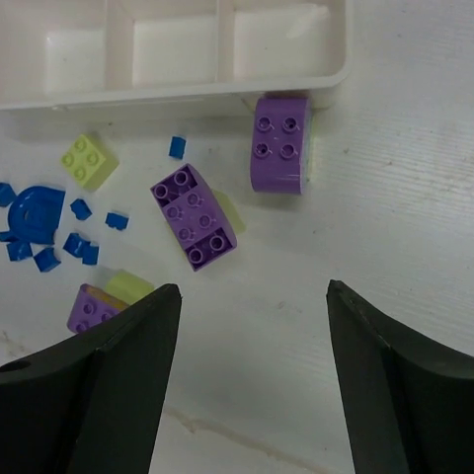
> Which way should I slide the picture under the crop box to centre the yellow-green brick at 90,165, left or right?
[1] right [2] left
[1]
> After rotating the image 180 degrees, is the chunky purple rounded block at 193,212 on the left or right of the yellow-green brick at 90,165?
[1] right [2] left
[2]
